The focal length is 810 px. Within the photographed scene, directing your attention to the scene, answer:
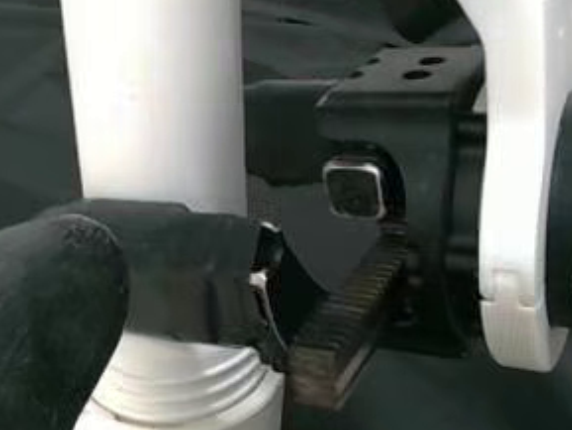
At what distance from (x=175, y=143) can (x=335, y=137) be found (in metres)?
0.04

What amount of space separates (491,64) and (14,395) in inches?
3.94

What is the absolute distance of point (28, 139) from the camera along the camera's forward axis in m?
0.36

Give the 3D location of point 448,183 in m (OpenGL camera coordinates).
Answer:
(0.030, 0.006, -0.147)

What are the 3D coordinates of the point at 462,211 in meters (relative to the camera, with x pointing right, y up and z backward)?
(0.032, 0.001, -0.148)

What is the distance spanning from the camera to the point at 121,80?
6.95 inches

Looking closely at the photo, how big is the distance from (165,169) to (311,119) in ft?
0.12

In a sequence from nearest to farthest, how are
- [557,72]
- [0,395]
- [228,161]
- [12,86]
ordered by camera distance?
[0,395] → [557,72] → [228,161] → [12,86]

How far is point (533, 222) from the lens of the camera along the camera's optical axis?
0.14m

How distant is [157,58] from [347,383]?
0.267ft

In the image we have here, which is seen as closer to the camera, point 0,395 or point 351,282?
point 0,395

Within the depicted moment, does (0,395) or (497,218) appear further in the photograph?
(497,218)

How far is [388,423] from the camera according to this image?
9.99 inches

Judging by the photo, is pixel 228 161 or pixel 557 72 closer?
pixel 557 72

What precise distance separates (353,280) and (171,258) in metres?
0.04

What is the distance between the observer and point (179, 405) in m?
0.20

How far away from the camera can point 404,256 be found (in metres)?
0.15

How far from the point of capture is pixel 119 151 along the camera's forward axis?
18.3 centimetres

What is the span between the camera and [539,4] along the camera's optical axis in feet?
0.43

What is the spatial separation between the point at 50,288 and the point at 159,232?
3.62 inches

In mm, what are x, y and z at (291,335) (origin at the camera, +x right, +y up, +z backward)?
(1, -24, -159)

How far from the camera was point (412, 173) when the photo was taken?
151 mm

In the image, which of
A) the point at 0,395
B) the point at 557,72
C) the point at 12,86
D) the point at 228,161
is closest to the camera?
the point at 0,395
